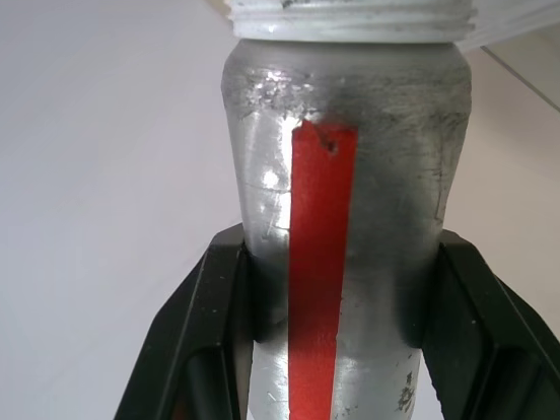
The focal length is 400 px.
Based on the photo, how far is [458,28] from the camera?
2.34 inches

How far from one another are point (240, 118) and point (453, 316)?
0.05 metres

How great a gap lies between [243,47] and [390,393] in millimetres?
77

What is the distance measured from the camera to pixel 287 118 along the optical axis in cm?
6.1

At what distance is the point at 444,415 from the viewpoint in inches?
3.00

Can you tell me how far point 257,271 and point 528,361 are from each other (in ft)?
0.16

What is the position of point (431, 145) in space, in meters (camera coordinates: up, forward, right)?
(0.010, 0.062, 0.024)

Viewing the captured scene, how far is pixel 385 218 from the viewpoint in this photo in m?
0.07

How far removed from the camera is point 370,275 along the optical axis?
2.74 inches

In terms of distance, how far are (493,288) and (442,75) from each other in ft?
0.12

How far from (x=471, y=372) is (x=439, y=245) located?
0.95 inches

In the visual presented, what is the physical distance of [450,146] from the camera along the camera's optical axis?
6.5cm

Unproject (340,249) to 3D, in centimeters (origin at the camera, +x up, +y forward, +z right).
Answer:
(-0.7, 6.7, 1.0)

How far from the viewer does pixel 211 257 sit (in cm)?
7.8

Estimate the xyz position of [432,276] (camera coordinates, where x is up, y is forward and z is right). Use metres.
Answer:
(-0.013, 0.078, 0.030)

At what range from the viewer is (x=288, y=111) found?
0.06 m

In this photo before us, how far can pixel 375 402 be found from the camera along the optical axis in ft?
0.29
